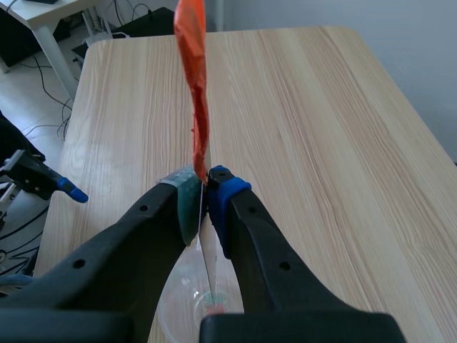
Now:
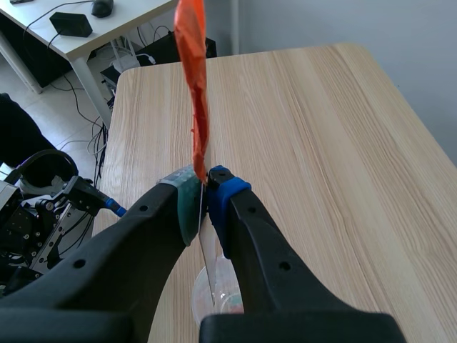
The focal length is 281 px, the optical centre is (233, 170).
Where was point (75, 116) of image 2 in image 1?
[45, 99]
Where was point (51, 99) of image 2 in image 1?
[17, 79]
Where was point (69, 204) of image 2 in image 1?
[13, 185]
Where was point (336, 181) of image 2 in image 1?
[325, 167]
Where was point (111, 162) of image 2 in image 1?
[74, 141]
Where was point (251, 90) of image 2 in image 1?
[235, 69]
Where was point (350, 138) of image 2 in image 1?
[340, 122]
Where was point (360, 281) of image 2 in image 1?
[351, 277]
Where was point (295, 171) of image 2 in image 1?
[281, 156]
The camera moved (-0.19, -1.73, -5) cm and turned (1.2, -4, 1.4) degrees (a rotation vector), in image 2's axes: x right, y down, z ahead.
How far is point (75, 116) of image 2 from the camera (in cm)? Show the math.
Same point in image 1: (45, 99)
Lens distortion: small
Corrected for the turn = (45, 99) rotated by (-1.2, 4, -1.4) degrees = (71, 112)
Parallax in x = 71 − 75 = -4 px, too small to triangulate
Depth by eye ≈ 179.3 cm
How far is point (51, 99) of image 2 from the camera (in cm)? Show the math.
Same point in image 1: (17, 79)
Lens distortion: small
Corrected for the turn = (17, 79) rotated by (-1.2, 4, -1.4) degrees = (46, 94)
Parallax in x = 46 − 51 = -5 px, too small to triangulate
Depth by eye ≈ 191.0 cm
